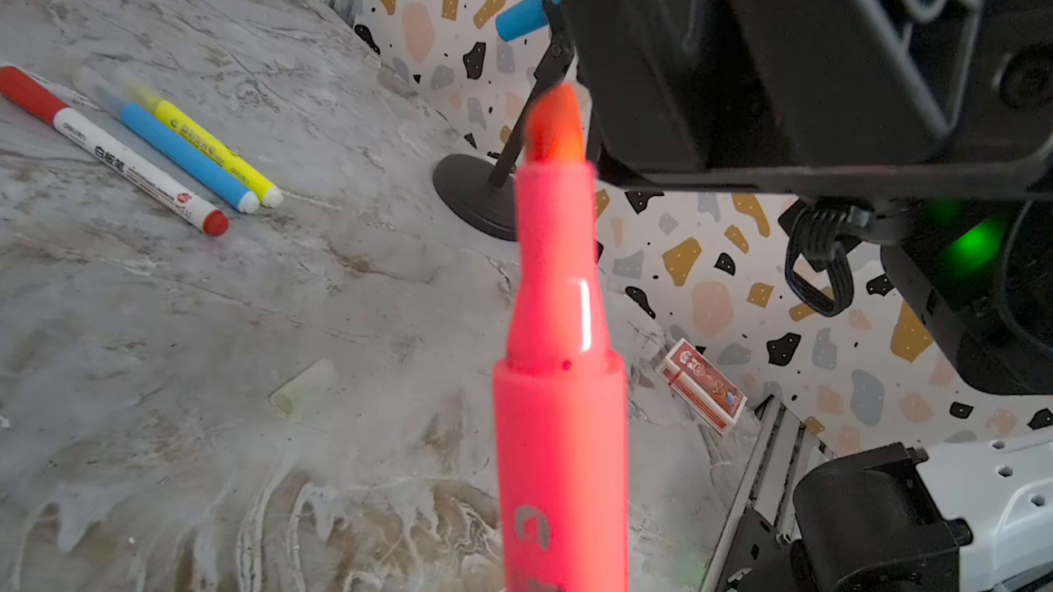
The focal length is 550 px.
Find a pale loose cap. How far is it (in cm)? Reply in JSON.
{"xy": [301, 388], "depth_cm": 31.3}
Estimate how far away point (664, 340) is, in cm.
60.0
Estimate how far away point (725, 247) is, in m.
0.63
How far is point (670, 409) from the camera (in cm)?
51.4
